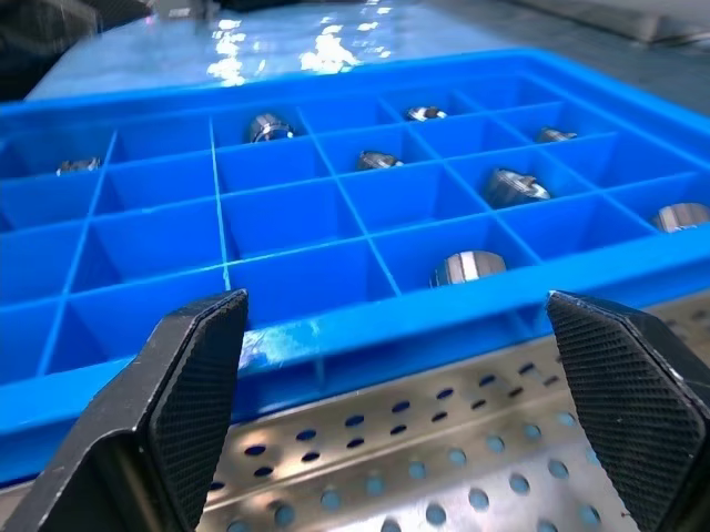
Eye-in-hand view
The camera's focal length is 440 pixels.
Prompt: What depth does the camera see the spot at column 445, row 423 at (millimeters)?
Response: 149 millimeters

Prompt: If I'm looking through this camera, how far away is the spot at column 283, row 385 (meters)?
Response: 0.115 meters

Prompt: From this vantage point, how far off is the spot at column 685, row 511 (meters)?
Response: 0.062 meters

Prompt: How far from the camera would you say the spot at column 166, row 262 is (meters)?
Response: 0.203 meters

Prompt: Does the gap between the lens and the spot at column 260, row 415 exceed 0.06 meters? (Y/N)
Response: Y

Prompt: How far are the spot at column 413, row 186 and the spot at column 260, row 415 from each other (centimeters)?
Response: 14.5 centimeters

